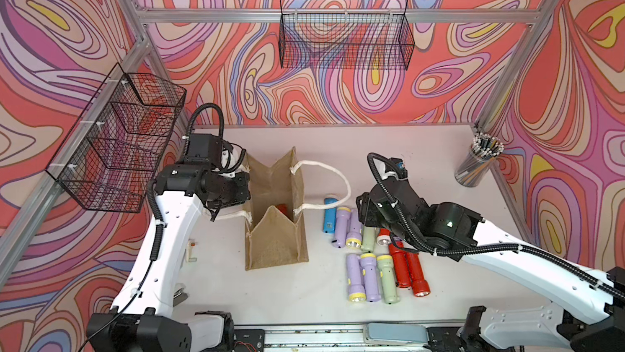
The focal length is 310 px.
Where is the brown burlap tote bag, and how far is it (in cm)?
(275, 231), 78.1 cm
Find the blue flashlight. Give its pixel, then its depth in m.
(329, 222), 0.933 m
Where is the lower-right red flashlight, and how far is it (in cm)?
(421, 288), 81.3 cm
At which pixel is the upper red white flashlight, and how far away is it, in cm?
(382, 246), 90.4 cm
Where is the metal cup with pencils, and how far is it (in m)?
(484, 149), 0.919 m
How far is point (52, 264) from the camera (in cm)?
63.8
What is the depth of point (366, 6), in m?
0.919
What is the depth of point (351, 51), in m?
1.030
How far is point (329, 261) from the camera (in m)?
0.889
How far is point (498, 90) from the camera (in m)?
1.126
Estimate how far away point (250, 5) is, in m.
0.907
